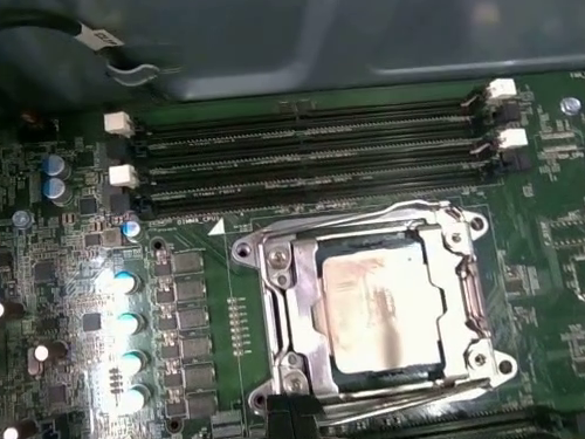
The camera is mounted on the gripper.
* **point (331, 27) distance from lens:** 15.7 cm
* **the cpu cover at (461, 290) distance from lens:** 17.9 cm
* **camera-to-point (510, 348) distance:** 18.3 cm
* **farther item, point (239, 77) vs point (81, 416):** point (239, 77)
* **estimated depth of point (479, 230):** 19.1 cm
